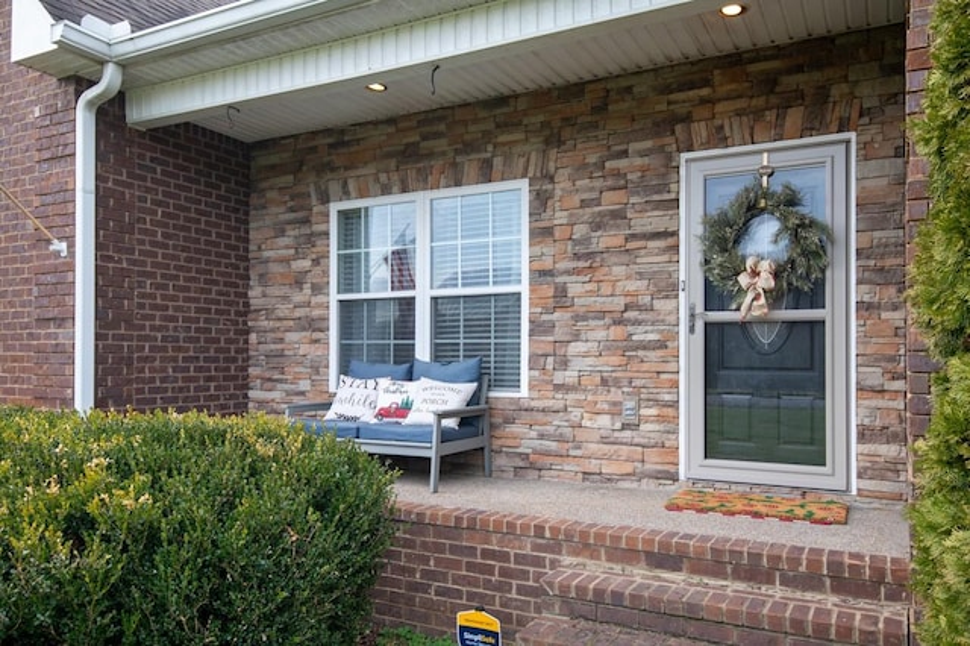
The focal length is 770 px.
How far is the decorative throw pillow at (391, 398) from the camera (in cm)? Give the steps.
Edges: (366, 420), (415, 382)
True span: about 40.7 cm
Span in pixels = sqrt((415 - 366)^2 + (420 - 382)^2) = 62 px
Depth = focal length * true span / span in pixels = 770 * 40.7 / 62 = 505.5 cm
